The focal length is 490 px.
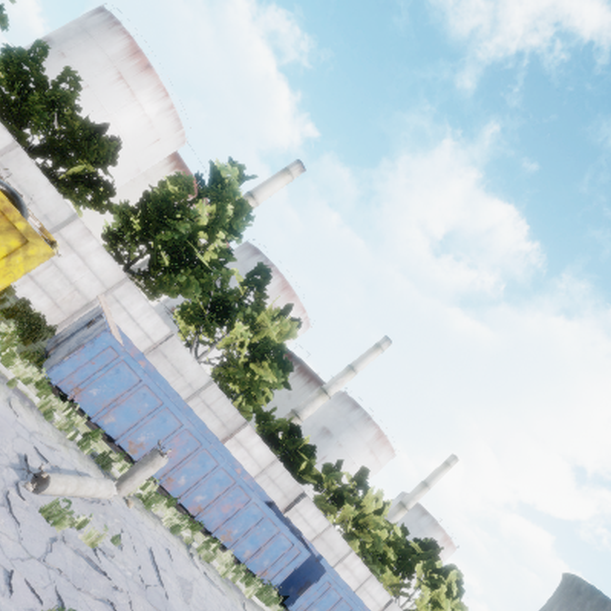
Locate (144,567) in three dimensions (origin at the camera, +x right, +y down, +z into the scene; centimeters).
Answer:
(-346, 564, 1008)

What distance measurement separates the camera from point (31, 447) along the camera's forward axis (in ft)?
33.1

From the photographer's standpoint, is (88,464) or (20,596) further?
(88,464)

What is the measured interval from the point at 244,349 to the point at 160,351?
4.46 metres

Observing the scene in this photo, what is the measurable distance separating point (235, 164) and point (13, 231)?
13.6 meters

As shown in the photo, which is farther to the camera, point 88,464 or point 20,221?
point 20,221

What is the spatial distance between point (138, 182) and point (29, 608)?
84551 mm

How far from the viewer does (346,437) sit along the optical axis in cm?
6428

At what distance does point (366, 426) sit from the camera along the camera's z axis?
64903 mm

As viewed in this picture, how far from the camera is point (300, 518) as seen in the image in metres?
26.3

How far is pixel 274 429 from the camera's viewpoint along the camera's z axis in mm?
31642

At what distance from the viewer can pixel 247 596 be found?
1526 cm

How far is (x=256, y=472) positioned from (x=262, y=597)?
911 centimetres

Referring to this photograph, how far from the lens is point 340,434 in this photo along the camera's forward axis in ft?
212

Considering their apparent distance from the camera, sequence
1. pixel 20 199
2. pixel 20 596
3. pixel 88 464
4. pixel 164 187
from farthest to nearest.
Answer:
pixel 164 187, pixel 20 199, pixel 88 464, pixel 20 596

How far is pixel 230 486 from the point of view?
55.0 feet

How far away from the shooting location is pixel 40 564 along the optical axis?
23.2 feet

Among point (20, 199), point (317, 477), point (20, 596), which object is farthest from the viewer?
point (317, 477)

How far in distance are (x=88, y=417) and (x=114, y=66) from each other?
135ft

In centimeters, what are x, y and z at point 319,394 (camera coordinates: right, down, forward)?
(181, 1172, 6224)

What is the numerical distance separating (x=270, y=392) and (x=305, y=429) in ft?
118

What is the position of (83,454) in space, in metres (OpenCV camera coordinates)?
(-5.65, 3.86, 12.52)

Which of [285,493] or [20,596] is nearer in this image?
[20,596]
